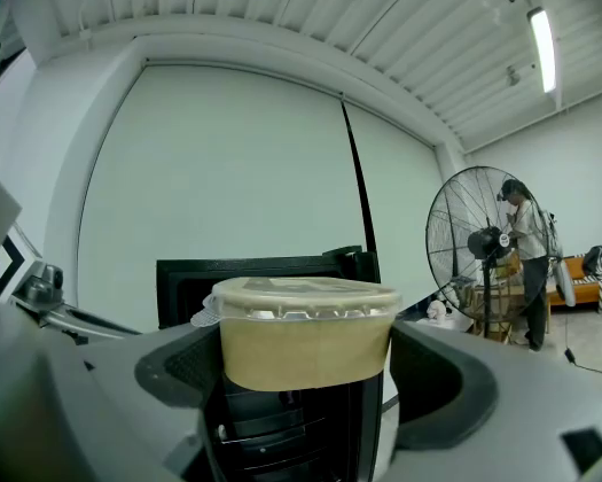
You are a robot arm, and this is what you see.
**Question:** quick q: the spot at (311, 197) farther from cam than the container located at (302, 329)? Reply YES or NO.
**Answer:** YES

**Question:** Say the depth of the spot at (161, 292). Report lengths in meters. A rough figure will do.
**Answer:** Somewhere near 0.24 meters.

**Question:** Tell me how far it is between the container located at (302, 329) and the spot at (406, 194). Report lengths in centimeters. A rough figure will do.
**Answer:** About 185 centimeters apart.

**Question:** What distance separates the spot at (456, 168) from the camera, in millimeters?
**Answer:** The depth is 1954 millimeters.

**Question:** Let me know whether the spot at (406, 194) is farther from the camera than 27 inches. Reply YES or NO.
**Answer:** YES

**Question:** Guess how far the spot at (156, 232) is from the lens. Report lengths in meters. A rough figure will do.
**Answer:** It's 0.70 meters away.

